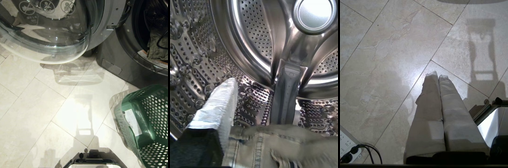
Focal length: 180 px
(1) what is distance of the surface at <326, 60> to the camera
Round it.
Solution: approximately 57 cm
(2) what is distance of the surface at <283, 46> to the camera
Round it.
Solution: approximately 56 cm
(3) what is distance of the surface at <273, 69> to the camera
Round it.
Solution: approximately 60 cm
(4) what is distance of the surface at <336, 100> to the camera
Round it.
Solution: approximately 55 cm
